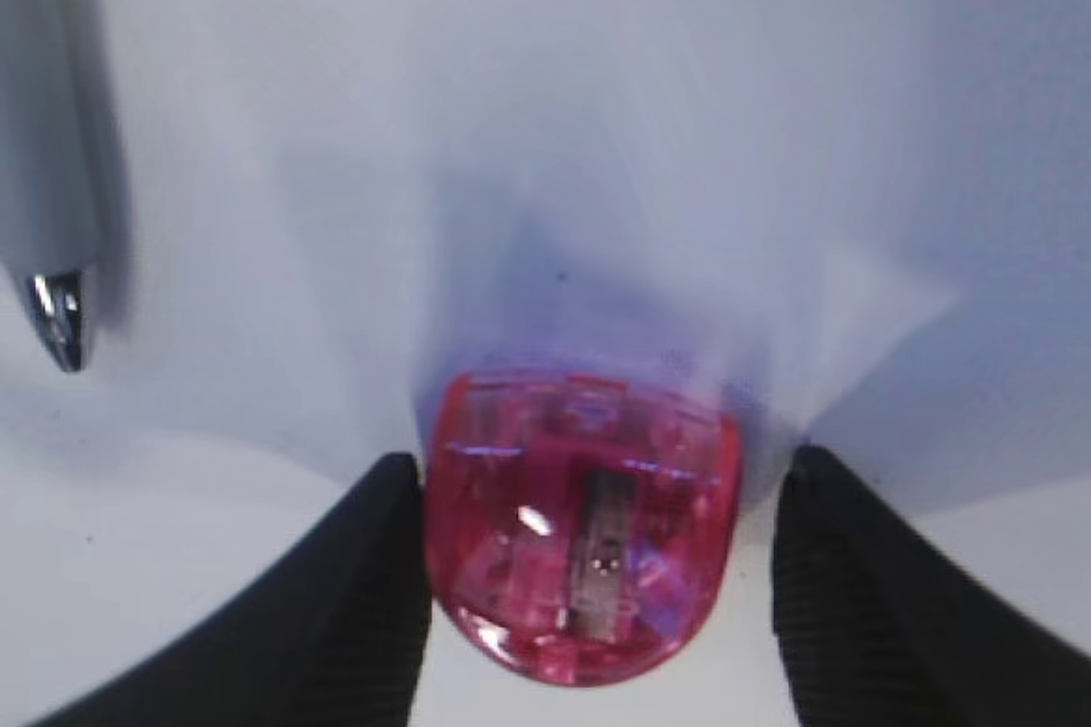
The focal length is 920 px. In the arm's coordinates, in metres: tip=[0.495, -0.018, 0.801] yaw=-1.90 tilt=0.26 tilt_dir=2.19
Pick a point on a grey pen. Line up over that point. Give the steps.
Grey pen: pixel (47, 186)
Where the gripper would land: (595, 476)
Offset right in the image ≈ -0.061 m
Offset up in the image ≈ 0.039 m
Image right, in the arm's axes = (cos(yaw), sin(yaw)) = (cos(-1.90), sin(-1.90)) = (-0.323, -0.946)
Image up, in the arm's axes = (-sin(yaw), cos(yaw)) = (0.946, -0.323)
Move = offset right × image right + offset up × image up = -0.061 × (-0.323, -0.946) + 0.039 × (0.946, -0.323) = (0.057, 0.045) m
New position = tip + move = (0.495, -0.018) + (0.057, 0.045) = (0.552, 0.027) m
Distance to move = √(0.057² + 0.045²) = 0.073 m
Already lined up (within 0.02 m)? 0.073 ≥ 0.02, so no
